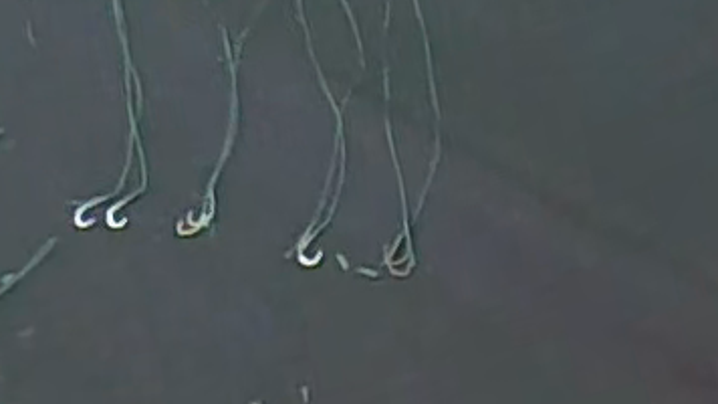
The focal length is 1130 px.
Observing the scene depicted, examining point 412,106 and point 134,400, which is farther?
point 412,106

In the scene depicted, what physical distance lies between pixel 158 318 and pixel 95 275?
2.7 cm

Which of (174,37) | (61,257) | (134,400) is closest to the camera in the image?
(134,400)

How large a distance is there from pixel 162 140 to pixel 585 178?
13.6cm

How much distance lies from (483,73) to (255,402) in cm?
13.0

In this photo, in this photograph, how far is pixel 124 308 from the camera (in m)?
0.336

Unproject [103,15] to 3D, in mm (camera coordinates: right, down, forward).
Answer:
(-89, -65, 407)

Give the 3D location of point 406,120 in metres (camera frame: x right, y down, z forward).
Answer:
(0.015, -0.025, 0.352)

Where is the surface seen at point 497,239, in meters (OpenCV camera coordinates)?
(0.040, 0.011, 0.325)

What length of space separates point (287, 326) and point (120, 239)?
0.064m

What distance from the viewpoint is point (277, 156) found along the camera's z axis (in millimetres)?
356

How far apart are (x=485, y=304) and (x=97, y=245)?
121 mm

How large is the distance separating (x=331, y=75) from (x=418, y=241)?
0.070 m

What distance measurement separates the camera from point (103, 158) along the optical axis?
369mm

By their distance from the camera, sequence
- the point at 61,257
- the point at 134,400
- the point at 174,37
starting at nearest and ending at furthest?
the point at 134,400 → the point at 61,257 → the point at 174,37

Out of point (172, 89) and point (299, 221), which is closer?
point (299, 221)

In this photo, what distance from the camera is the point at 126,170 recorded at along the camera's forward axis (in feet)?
1.201

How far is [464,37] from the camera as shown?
15.00 inches

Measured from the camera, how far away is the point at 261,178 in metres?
0.353

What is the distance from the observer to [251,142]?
362mm

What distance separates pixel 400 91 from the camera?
1.189 feet

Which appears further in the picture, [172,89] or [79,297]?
[172,89]

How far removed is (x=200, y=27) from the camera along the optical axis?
394 millimetres
